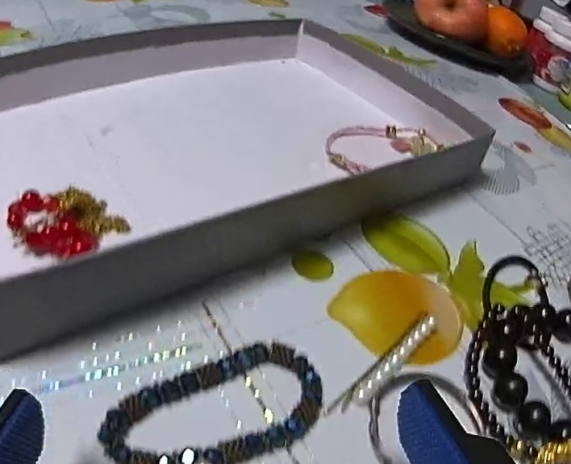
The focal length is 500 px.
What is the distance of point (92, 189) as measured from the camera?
0.224 m

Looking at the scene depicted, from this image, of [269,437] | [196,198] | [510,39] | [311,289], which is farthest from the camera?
[510,39]

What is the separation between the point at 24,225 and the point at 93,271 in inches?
2.53

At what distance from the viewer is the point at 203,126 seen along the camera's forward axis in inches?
11.33

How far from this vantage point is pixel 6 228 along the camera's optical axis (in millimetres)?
192

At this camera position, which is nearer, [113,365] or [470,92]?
[113,365]

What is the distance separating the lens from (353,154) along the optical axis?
29.7cm

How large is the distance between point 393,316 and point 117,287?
0.363 feet

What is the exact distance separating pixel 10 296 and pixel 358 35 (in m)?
0.487

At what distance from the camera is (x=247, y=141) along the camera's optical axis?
284 millimetres

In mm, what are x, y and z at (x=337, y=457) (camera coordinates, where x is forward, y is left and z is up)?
(148, -18, -72)

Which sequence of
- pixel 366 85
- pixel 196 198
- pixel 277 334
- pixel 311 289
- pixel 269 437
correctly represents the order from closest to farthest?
pixel 269 437
pixel 277 334
pixel 311 289
pixel 196 198
pixel 366 85

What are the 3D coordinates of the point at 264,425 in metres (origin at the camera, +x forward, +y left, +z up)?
(0.152, 0.006, -0.063)

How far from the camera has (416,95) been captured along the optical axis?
328mm

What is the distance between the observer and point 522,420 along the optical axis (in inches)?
6.33

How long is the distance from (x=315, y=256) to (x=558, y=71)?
1.618ft

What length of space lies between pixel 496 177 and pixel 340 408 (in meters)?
0.227

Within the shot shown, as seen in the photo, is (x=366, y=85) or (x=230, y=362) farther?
(x=366, y=85)

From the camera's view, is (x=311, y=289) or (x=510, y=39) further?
(x=510, y=39)

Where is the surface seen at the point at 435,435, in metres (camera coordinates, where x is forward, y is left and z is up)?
(0.100, -0.034, -0.044)

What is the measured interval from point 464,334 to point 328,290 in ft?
0.207

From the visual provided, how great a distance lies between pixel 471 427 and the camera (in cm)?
16.4

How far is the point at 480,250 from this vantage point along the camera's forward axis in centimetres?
25.1
